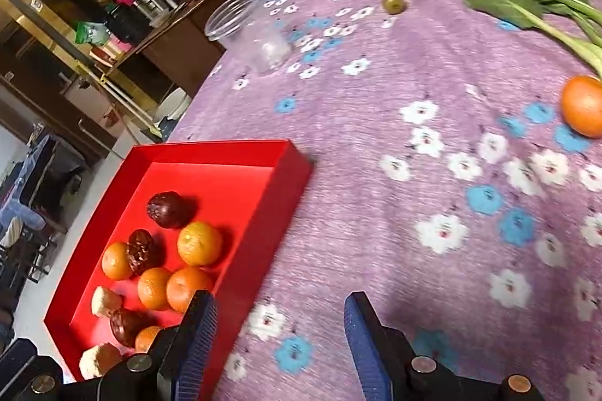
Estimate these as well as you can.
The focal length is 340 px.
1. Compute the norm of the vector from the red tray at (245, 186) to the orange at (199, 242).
It comes to 6.5 cm.
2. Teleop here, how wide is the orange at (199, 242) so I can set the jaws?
About 3.3 cm.
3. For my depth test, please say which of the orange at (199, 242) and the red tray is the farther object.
The red tray is the farther one.
